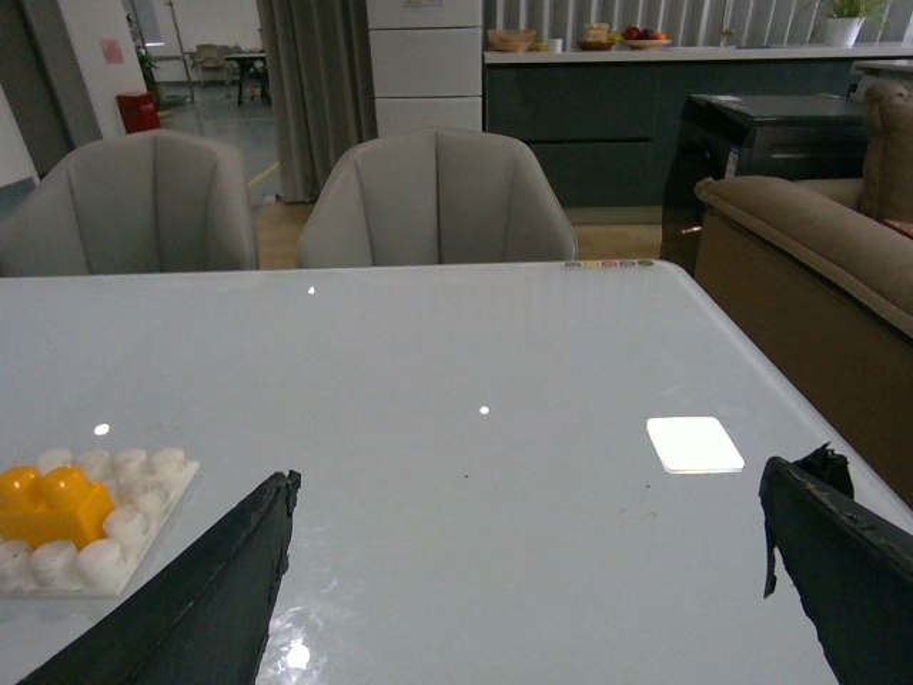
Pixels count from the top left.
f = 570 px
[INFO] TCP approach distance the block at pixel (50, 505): 200 mm
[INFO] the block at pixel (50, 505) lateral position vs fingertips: left: 285 mm
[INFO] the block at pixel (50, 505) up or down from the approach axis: down
